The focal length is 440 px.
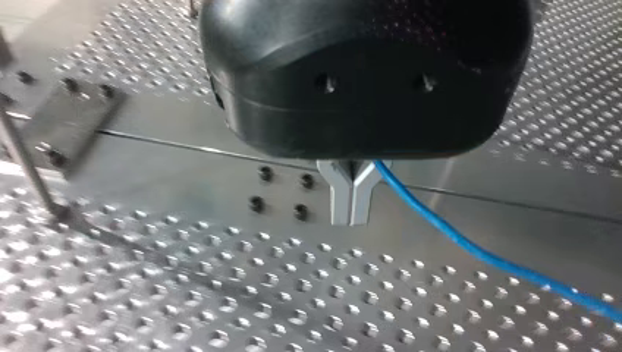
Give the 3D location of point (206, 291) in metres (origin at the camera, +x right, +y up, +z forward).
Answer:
(-0.062, -0.060, 0.257)

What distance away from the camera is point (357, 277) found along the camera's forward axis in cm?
27.4

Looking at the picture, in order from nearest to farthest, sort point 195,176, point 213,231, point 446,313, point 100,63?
point 446,313
point 213,231
point 195,176
point 100,63

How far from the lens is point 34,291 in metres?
0.25

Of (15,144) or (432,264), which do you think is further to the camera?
(432,264)

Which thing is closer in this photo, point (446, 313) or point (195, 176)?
point (446, 313)

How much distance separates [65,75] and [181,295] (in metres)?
0.24

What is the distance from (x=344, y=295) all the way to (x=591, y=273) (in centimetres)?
16.8

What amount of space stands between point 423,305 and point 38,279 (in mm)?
220

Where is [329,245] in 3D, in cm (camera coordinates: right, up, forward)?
(0.9, -3.9, 28.8)

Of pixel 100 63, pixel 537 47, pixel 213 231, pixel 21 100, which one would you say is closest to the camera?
pixel 213 231

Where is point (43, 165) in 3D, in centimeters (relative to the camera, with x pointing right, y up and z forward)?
(-18.2, 1.4, 30.1)

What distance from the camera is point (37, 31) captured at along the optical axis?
419 mm

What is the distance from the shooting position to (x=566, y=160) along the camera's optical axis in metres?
0.37

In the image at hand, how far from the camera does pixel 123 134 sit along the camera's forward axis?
338mm

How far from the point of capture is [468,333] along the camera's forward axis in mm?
255

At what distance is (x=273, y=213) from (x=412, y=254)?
0.10 meters

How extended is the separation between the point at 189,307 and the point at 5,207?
14.0 centimetres

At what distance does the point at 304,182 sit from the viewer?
12.56 inches

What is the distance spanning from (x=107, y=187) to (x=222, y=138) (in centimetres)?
8.9

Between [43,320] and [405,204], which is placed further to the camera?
[405,204]

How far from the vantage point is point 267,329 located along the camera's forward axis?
0.803 feet

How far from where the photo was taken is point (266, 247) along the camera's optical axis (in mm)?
282
